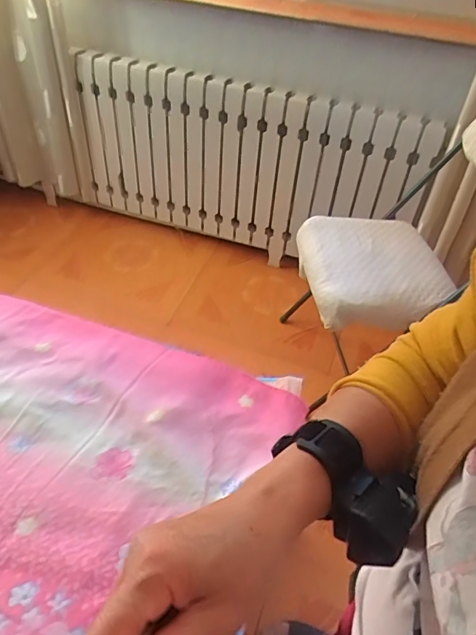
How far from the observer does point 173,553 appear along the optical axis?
0.239 metres

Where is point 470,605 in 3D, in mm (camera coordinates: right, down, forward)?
(107, 132, 225)

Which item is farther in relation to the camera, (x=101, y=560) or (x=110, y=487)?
(x=110, y=487)

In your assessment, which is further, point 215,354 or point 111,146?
point 111,146

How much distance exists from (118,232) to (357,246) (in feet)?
3.539

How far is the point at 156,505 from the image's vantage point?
2.571 feet

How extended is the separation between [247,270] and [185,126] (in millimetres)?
567

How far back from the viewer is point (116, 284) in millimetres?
1825

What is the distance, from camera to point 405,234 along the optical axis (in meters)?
1.402

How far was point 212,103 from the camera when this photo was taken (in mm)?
1623

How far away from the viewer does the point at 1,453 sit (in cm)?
83.0

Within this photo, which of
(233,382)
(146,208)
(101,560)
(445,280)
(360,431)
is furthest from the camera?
(146,208)

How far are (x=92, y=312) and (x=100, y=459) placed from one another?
999 millimetres

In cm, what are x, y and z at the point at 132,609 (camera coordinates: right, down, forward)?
(-4.9, 13.4, 22.6)

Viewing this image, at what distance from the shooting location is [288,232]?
5.990ft

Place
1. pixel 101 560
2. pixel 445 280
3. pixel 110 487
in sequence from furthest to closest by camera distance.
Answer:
1. pixel 445 280
2. pixel 110 487
3. pixel 101 560

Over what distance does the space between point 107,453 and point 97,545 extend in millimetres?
150

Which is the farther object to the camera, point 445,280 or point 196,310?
point 196,310

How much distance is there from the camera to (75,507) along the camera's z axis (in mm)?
762

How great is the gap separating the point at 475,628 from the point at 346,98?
1569 millimetres

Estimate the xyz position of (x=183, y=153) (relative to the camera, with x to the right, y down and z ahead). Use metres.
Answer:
(-0.195, -0.584, 1.743)

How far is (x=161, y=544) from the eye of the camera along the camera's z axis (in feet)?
0.801

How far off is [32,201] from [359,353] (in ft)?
5.295
